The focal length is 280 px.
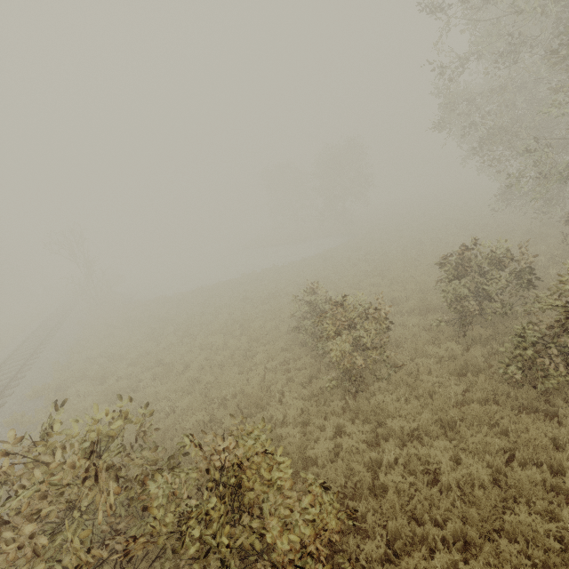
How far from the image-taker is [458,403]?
698cm

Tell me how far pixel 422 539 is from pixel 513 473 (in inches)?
73.1

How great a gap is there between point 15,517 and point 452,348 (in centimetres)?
954

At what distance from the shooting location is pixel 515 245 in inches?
637

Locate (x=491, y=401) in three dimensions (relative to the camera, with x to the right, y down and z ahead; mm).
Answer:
(4734, 2678, 6516)

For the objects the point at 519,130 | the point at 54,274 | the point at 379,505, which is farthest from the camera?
the point at 54,274

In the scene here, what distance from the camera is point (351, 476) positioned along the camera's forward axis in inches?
223

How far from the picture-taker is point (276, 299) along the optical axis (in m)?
16.6

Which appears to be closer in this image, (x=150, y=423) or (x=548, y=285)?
(x=150, y=423)

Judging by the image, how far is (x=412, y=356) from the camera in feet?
29.2

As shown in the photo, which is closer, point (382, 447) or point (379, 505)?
point (379, 505)

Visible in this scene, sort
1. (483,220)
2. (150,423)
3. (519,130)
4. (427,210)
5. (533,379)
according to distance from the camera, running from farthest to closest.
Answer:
(427,210), (483,220), (519,130), (533,379), (150,423)

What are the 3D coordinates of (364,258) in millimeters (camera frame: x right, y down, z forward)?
(5782, -1906, 20672)

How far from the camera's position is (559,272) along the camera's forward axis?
1142 centimetres

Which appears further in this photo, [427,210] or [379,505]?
[427,210]

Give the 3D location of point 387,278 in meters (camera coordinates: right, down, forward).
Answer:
(5.69, -0.32, 15.77)

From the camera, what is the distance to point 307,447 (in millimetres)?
6797

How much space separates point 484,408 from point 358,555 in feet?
12.4

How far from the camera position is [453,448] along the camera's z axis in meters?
5.48

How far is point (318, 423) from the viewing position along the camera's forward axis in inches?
283

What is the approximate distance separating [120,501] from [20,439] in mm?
2012

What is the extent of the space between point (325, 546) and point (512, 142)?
17.2 meters
